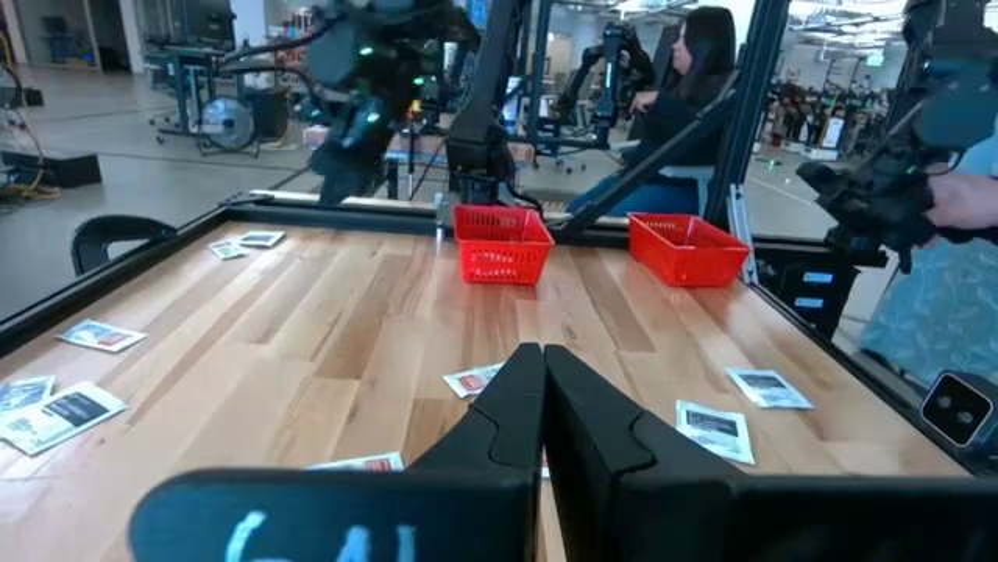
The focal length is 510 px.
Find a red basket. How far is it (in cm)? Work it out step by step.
Location: (691, 252)
Endpoints: (632, 250), (749, 250)
Size in pixels = 749 − 632 = 117 px
True size ≈ 15.5 cm
Depth = focal length × true size / size in pixels = 510 × 15.5 / 117 = 67.6 cm
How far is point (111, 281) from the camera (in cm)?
52.5
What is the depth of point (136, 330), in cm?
45.3
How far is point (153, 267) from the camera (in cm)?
58.1
